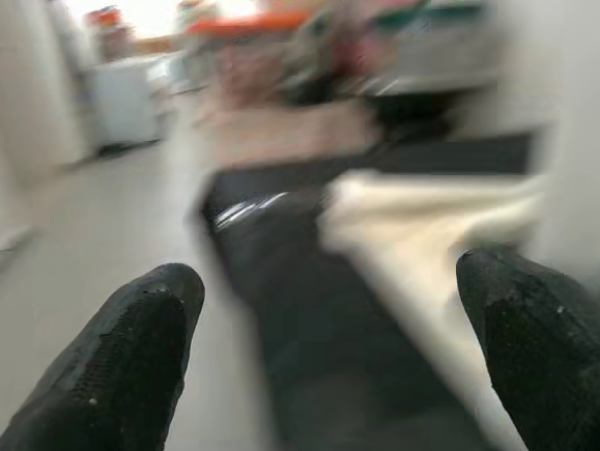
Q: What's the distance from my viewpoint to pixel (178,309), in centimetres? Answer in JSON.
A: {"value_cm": 8.5}
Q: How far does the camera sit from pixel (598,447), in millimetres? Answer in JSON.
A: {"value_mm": 59}
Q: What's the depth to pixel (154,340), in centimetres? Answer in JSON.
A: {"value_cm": 7.4}
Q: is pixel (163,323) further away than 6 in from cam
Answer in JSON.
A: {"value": false}
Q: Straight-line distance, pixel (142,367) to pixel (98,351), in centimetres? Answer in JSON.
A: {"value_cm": 0.8}
